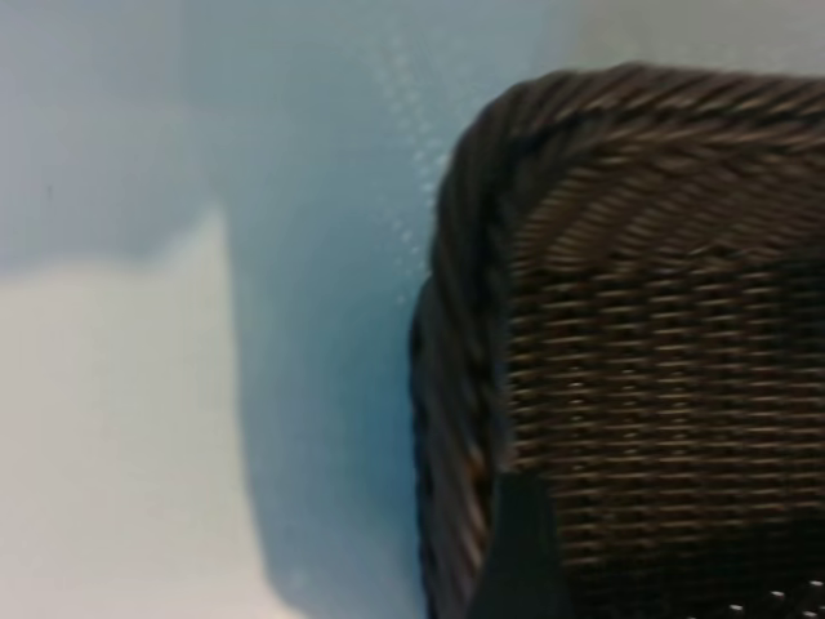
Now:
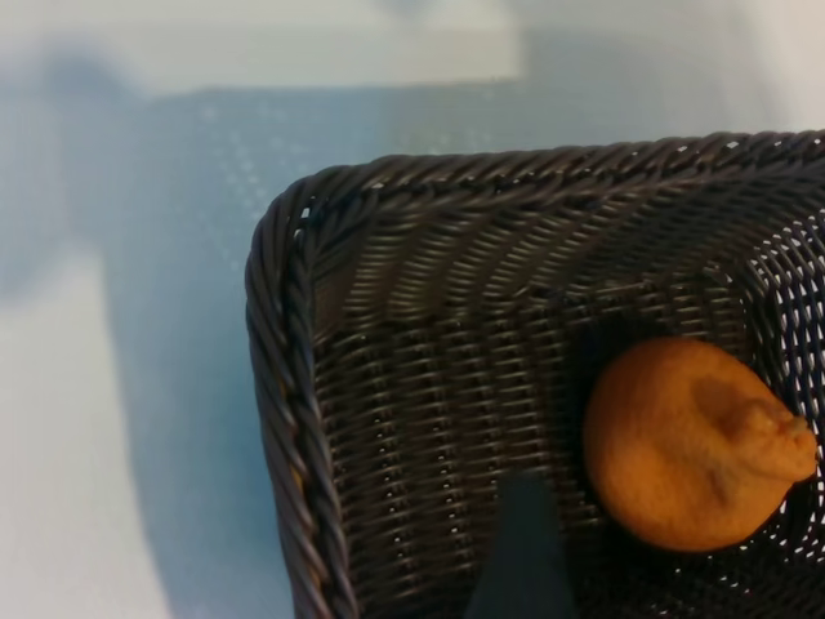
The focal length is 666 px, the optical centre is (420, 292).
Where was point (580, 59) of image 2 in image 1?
out of view
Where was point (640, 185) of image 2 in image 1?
out of view
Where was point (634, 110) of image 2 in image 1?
out of view
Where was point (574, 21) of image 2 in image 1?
out of view
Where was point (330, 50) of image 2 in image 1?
out of view
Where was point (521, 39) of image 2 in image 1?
out of view
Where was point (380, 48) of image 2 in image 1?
out of view
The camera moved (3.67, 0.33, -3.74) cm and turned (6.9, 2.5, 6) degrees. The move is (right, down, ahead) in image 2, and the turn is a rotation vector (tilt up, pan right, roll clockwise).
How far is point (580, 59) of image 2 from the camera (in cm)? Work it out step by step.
Same point in image 1: out of view, so can't triangulate
Depth ≈ 26.8 cm
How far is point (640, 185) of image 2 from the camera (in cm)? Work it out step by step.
Same point in image 1: out of view, so can't triangulate
Depth ≈ 18.8 cm
